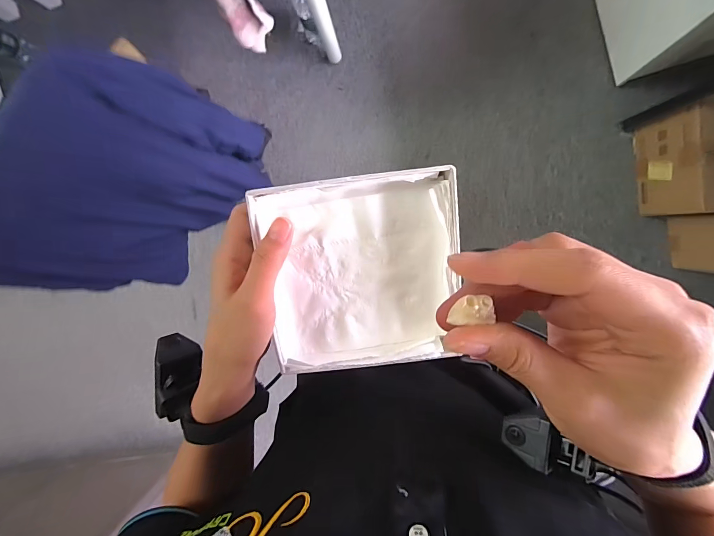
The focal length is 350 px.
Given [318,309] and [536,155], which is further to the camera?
[536,155]

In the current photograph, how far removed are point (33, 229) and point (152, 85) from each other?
36.5cm

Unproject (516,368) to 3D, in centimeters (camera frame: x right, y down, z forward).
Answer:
(5.8, 3.7, 12.7)

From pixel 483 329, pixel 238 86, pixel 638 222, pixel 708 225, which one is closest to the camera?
pixel 483 329

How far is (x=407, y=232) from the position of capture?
22.9 cm

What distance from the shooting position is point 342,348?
24.7cm

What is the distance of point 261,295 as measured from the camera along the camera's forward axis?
0.209 metres

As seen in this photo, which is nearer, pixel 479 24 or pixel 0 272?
pixel 0 272

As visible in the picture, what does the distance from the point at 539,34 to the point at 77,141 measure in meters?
1.373

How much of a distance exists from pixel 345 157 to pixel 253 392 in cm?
113.5

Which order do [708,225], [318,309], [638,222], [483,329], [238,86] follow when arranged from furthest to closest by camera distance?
[238,86] > [638,222] > [708,225] > [318,309] > [483,329]

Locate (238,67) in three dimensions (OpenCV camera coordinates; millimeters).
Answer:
(-447, -754, 1314)

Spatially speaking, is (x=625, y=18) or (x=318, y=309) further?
(x=625, y=18)

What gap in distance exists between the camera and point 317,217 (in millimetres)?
227

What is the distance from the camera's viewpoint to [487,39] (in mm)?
1195

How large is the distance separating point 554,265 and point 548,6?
1473 mm

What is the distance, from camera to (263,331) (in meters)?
0.219

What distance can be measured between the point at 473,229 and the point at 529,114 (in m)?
0.440

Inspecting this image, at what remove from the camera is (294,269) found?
0.772 ft

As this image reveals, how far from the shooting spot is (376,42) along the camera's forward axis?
48.69 inches

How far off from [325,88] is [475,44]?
21.24 inches

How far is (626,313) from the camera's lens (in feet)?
0.356

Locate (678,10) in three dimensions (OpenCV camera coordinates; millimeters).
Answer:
(809, -647, 879)
